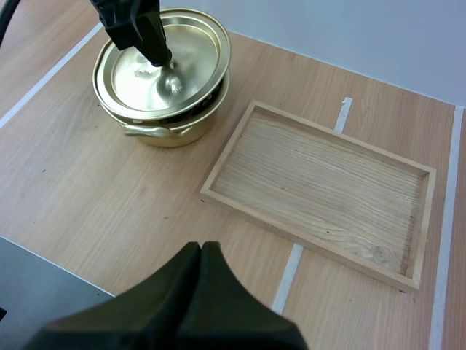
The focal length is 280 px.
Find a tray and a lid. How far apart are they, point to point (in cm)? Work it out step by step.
Tray: at (320, 183), depth: about 36.4 cm
Lid: at (186, 55), depth: about 34.6 cm
Gap across the image: about 23.2 cm
Depth gap = 36.4 - 34.6 = 1.8 cm
Distance = sqrt(gap across the image^2 + depth gap^2) = sqrt(23.2^2 + 1.8^2) = 23.3 cm
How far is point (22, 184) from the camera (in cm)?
36.0
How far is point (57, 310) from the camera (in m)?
0.294
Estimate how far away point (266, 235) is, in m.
0.339
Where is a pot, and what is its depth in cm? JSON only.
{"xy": [167, 130], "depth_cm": 31.4}
